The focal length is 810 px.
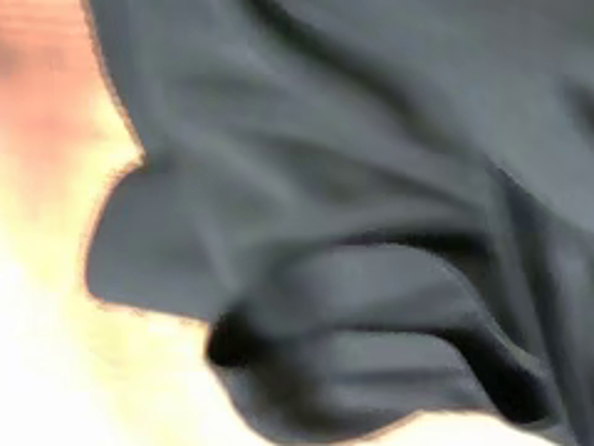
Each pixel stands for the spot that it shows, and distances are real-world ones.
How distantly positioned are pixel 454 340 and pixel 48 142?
0.26 m

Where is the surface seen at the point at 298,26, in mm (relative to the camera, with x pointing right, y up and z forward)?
(2, 49, 208)

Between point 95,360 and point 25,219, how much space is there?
0.08 metres

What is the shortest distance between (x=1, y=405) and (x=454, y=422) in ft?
1.46

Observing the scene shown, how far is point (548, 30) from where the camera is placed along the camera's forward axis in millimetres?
133

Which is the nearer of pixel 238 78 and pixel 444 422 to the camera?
pixel 238 78

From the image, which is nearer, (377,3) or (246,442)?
(377,3)

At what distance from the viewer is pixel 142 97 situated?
0.30 metres

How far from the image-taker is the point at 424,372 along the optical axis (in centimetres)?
23.0

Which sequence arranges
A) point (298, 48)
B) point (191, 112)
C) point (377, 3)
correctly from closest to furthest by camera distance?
point (377, 3)
point (298, 48)
point (191, 112)

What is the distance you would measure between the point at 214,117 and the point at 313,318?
0.209ft

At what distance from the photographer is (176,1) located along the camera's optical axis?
231mm

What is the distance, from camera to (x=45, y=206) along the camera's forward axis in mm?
440

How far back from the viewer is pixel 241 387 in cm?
24.2

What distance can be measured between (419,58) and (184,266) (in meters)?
0.12

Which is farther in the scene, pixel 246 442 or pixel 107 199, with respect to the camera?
pixel 246 442

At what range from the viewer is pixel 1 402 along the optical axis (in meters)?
0.62

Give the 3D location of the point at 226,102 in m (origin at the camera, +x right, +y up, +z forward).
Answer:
(-0.018, 0.032, 0.232)

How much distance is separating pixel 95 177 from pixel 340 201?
0.646ft

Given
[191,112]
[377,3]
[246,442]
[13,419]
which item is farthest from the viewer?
[13,419]

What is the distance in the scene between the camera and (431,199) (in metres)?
0.20

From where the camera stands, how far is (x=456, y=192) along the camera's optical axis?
19.8cm

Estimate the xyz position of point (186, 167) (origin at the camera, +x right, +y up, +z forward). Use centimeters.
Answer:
(-3.2, 1.7, 26.2)
